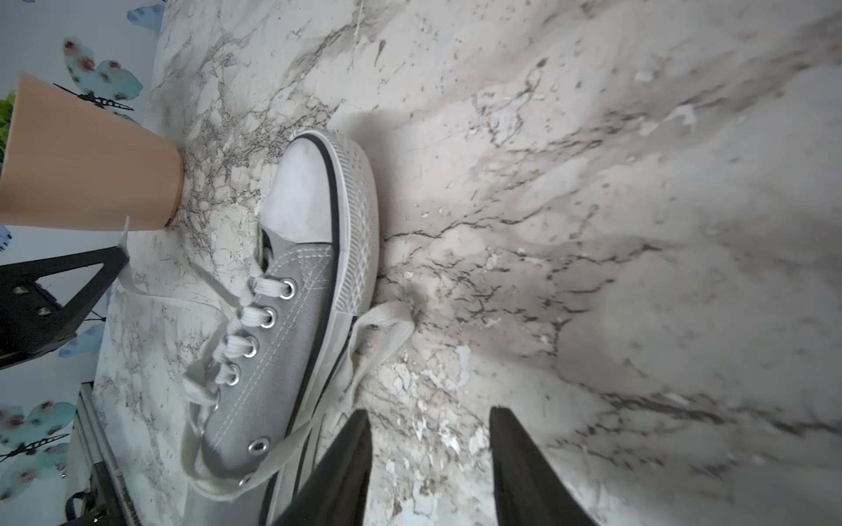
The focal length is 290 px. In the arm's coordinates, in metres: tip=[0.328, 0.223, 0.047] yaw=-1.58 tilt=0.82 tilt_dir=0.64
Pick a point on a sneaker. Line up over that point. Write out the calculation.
Sneaker: pixel (273, 373)
Where the gripper would land: (476, 398)
Offset right in the image ≈ -0.086 m
Offset up in the image ≈ 0.007 m
Image right, in the arm's axes = (cos(yaw), sin(yaw)) = (cos(-1.58), sin(-1.58)) = (-0.009, -1.000)
Image up, in the arm's axes = (-sin(yaw), cos(yaw)) = (1.000, -0.009)
Move = offset right × image right + offset up × image up = -0.086 × (-0.009, -1.000) + 0.007 × (1.000, -0.009) = (0.008, 0.086) m
New position = tip + move = (0.328, 0.223) + (0.008, 0.086) = (0.336, 0.309) m
Length of the move = √(0.008² + 0.086²) = 0.086 m
Lined up before the move (within 0.02 m)? 0.086 ≥ 0.02, so no
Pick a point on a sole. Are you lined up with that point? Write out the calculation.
Sole: pixel (355, 229)
Where the gripper would land: (476, 398)
Offset right in the image ≈ -0.051 m
Offset up in the image ≈ 0.073 m
Image right, in the arm's axes = (cos(yaw), sin(yaw)) = (cos(-1.58), sin(-1.58)) = (-0.009, -1.000)
Image up, in the arm's axes = (-sin(yaw), cos(yaw)) = (1.000, -0.009)
Move = offset right × image right + offset up × image up = -0.051 × (-0.009, -1.000) + 0.073 × (1.000, -0.009) = (0.073, 0.050) m
New position = tip + move = (0.328, 0.223) + (0.073, 0.050) = (0.401, 0.273) m
Length of the move = √(0.073² + 0.050²) = 0.088 m
Lined up (within 0.02 m)? 0.088 ≥ 0.02, so no
